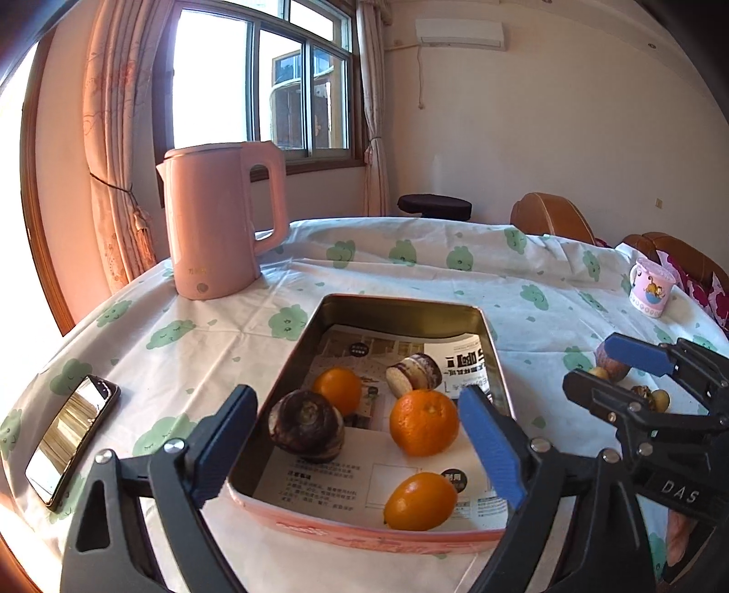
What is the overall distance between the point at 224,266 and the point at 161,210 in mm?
778

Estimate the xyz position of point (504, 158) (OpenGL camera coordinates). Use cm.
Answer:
(126.7, 132.2, -188.2)

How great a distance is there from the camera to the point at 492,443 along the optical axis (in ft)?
0.251

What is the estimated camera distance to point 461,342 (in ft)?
0.821

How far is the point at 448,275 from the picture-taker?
0.389m

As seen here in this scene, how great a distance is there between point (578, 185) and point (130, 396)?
285.7cm

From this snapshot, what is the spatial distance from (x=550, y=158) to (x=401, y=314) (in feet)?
8.272

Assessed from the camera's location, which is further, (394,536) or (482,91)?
(482,91)

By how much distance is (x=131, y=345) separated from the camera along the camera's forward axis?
0.256 meters

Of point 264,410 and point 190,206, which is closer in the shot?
point 264,410

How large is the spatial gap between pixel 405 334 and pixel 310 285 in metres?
0.160

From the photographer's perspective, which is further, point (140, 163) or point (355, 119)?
point (355, 119)

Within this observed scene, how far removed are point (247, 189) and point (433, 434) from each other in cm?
36.3

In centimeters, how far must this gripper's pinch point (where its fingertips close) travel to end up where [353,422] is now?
7.4

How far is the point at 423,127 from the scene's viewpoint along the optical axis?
2.044 metres

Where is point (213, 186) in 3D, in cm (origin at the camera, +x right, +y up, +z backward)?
(-18.1, 15.9, -29.3)

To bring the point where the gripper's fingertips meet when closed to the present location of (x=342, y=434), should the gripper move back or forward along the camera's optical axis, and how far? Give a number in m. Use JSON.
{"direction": "forward", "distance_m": 0.032}

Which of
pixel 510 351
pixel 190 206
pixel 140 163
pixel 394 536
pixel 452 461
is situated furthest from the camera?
pixel 140 163

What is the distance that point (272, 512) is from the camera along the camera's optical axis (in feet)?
0.313

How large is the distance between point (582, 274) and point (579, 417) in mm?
339

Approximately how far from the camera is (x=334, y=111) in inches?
70.58

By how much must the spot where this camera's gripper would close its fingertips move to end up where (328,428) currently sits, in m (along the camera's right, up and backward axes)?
(-0.014, -0.024, -0.003)

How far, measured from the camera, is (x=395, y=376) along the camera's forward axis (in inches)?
7.78

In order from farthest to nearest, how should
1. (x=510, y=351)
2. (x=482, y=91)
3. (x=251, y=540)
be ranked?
(x=482, y=91), (x=510, y=351), (x=251, y=540)

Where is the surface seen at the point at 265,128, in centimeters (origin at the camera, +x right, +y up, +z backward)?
(-51.0, 102.8, -125.9)

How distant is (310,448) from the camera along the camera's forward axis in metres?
0.127

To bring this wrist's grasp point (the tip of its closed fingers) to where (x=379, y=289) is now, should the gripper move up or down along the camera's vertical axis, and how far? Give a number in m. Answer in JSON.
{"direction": "up", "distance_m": 0.064}
